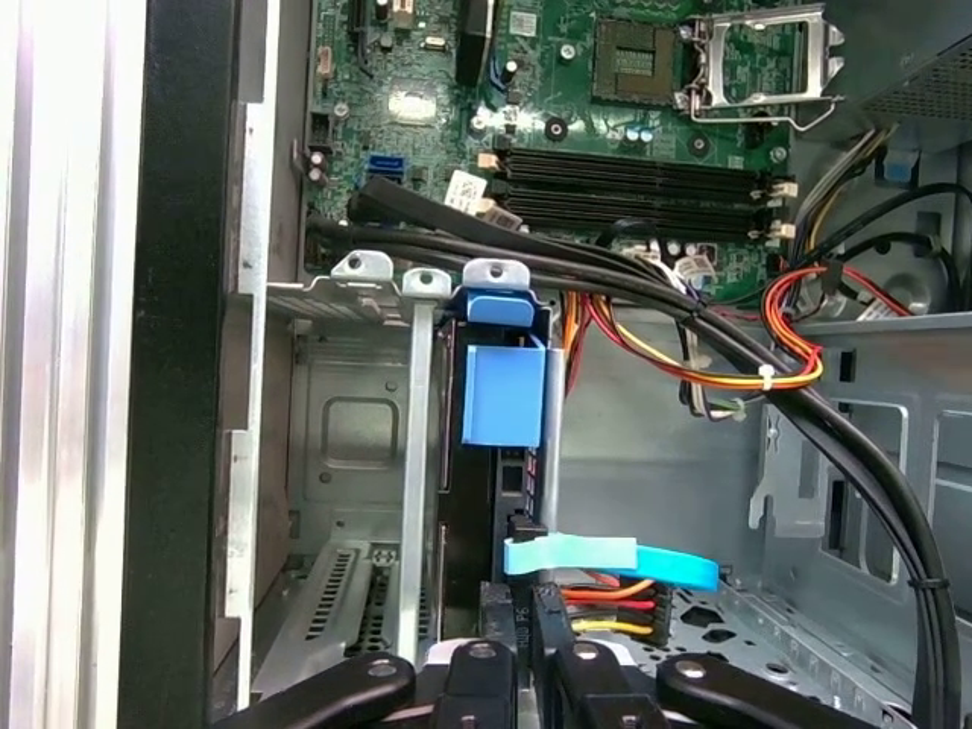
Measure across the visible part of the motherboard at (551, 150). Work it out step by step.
True size ≈ 24.3 cm
Edges: (307, 150), (787, 150)
Apparent size = 787 - 307 = 480 px
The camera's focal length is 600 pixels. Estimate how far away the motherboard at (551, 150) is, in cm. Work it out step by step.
Depth = focal length × true size / apparent size = 600 × 24.3 / 480 = 30.4 cm
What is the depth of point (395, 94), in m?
0.290
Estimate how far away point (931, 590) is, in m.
0.195
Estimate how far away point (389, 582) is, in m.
0.265
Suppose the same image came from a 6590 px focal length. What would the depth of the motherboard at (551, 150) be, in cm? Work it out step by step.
Depth = focal length × true size / apparent size = 6590 × 24.3 / 480 = 333.6 cm
